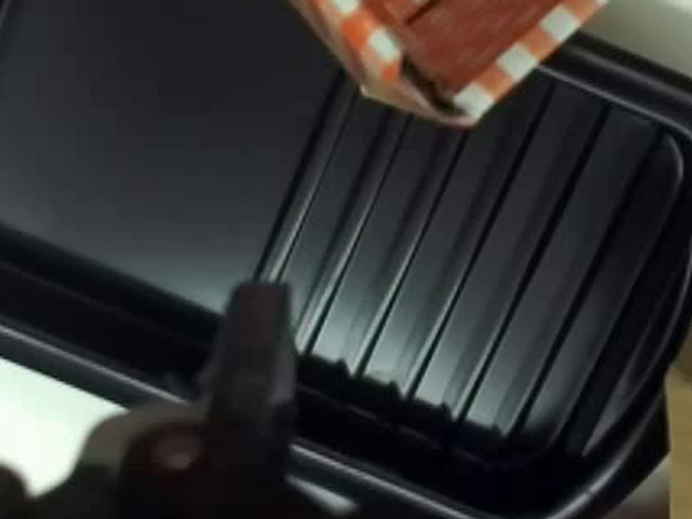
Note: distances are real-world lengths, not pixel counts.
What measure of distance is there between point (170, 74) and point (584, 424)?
16.4 centimetres

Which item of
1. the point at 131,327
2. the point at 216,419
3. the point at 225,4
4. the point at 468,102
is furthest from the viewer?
the point at 131,327

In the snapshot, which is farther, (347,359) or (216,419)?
(347,359)

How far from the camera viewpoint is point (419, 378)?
0.391 meters

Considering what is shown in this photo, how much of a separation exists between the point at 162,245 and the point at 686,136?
0.160 m

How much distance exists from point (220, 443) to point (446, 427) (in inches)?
11.02

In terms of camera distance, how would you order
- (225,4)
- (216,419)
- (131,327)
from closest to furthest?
1. (216,419)
2. (225,4)
3. (131,327)

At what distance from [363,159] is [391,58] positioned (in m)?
0.166

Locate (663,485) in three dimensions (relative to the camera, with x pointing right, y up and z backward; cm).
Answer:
(9.9, -7.0, -39.3)

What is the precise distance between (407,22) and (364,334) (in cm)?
12.0

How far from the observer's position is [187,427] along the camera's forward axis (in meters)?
0.120

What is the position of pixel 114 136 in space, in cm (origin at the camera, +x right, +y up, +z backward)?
(-7.0, 3.7, -37.7)

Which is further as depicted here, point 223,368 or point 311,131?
point 311,131

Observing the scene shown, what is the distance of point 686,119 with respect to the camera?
1.092 feet

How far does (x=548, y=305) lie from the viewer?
14.93 inches

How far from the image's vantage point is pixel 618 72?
332mm

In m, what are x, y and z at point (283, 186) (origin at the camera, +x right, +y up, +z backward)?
(-0.019, 0.022, -0.377)

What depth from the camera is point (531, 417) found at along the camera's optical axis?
0.391 metres

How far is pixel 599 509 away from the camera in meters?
0.370

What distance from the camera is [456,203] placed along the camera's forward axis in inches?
14.65

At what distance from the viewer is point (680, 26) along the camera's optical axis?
0.354 metres

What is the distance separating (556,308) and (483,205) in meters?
0.039

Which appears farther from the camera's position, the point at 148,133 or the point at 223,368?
the point at 148,133
